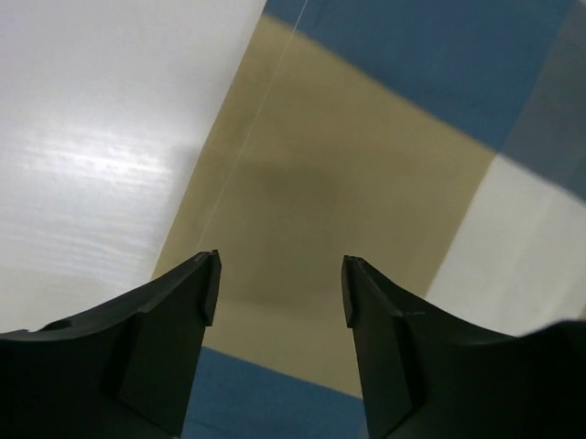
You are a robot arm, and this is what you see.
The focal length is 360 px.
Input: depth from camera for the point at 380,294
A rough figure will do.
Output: 10 cm
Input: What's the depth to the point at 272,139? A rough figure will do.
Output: 21 cm
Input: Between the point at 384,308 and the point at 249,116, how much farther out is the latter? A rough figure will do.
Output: 12 cm
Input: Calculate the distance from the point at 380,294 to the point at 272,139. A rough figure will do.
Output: 14 cm
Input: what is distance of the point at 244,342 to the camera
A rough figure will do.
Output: 24 cm
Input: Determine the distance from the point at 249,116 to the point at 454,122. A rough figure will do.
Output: 13 cm
